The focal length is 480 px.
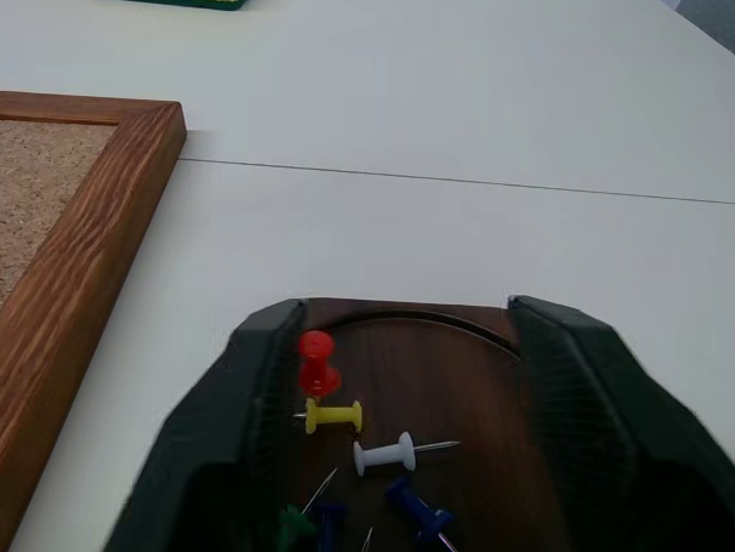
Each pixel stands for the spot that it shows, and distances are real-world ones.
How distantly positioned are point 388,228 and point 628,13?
38.3 cm

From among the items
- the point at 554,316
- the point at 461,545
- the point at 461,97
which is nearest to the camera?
the point at 554,316

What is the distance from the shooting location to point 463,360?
0.453 ft

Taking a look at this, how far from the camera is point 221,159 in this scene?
0.205 metres

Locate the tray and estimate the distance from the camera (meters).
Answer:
(463,368), 0.136 meters

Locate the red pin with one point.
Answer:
(315,360)

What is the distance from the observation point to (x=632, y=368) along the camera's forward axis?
71 mm

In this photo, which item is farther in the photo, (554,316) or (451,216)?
(451,216)

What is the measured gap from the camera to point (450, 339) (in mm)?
142

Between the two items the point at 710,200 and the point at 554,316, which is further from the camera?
the point at 710,200

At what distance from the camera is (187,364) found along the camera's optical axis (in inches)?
5.28

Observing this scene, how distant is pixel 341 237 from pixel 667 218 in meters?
0.144

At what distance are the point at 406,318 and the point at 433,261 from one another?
38mm

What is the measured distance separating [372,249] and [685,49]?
348 mm

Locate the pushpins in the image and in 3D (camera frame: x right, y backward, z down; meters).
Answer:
[335,415], at (-0.008, -0.118, 0.034)

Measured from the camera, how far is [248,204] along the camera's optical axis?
186 millimetres

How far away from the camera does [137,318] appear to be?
5.65 inches

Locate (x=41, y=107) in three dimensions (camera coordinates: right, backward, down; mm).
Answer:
(-135, -193, -70)

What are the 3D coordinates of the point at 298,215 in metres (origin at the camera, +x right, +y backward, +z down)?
(-0.027, -0.186, -0.024)

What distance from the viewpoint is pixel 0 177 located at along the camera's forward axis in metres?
0.162
